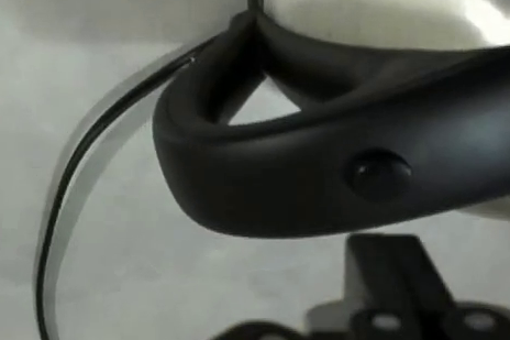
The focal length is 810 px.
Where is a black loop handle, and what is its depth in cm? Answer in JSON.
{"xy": [266, 173], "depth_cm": 22.3}
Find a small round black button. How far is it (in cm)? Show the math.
Pixel: (378, 173)
Edge pixels: (360, 156), (398, 195)
Size in pixels = √((398 - 360)² + (195 - 156)²) = 54 px
True size ≈ 1.5 cm
Depth = focal length × true size / size in pixels = 810 × 1.5 / 54 = 22.5 cm
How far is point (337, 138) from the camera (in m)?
0.22
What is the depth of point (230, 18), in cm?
43.2
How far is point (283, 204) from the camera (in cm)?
22.6
